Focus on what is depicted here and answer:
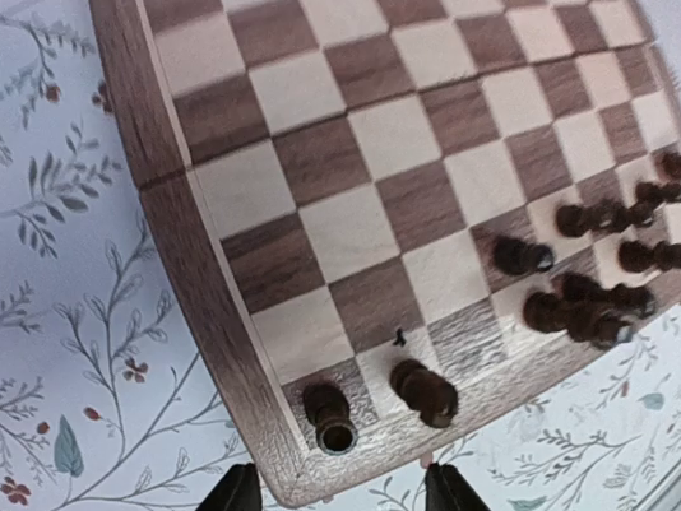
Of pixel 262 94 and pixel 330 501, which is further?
pixel 330 501

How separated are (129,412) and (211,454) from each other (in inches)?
1.66

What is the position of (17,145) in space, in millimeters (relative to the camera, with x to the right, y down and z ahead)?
(-153, -53, 163)

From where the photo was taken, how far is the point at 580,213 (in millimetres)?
165

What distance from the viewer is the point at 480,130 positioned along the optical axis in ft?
0.558

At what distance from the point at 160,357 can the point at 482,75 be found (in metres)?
0.186

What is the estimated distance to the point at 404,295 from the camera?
16.6 cm

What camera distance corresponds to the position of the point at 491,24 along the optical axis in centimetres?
17.1

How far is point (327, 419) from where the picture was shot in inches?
5.30

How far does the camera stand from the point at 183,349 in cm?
17.7

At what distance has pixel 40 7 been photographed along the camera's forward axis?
0.162 metres

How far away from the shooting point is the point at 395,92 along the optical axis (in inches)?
6.46

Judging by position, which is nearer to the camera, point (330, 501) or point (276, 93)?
point (276, 93)

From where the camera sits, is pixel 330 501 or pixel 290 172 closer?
pixel 290 172

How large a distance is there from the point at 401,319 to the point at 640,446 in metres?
0.208

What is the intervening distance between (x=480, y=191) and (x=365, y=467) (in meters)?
0.123

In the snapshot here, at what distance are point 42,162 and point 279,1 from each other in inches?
5.03

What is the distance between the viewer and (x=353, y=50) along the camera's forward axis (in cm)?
16.2

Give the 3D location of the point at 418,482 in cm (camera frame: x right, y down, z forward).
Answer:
(3.9, 11.3, 19.4)

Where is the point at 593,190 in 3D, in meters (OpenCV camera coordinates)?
(0.119, -0.031, 0.180)

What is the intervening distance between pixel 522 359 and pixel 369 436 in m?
0.074
